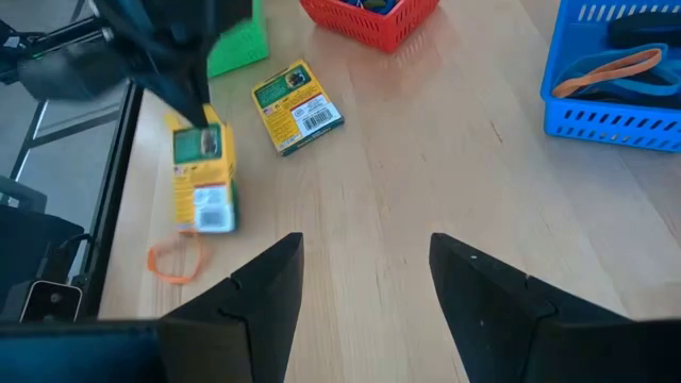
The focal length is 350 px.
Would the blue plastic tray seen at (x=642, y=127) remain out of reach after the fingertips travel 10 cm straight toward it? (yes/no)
yes
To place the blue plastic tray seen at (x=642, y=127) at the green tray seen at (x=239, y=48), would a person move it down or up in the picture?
up
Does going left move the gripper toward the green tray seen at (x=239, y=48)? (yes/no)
yes
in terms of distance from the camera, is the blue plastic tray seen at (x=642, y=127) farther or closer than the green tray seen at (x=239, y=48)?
closer
